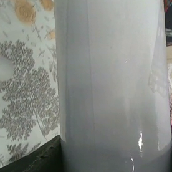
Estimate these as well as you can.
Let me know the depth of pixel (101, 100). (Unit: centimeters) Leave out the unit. 11.0
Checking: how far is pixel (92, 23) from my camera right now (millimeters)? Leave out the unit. 114
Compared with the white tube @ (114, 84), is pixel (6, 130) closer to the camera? Nope
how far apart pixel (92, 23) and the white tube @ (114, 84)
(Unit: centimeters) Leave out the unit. 2.9
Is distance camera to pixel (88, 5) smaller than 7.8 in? Yep
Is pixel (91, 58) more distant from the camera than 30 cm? Nope
